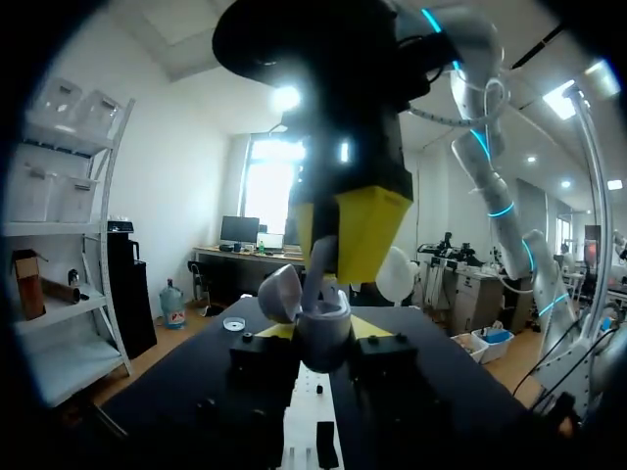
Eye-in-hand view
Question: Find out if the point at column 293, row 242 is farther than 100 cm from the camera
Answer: yep

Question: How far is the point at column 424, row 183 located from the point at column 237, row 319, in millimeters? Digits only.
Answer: 3109

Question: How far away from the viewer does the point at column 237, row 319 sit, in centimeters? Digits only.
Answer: 52

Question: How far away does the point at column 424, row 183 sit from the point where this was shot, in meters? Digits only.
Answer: 2.81

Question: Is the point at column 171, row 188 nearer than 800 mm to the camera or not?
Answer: nope

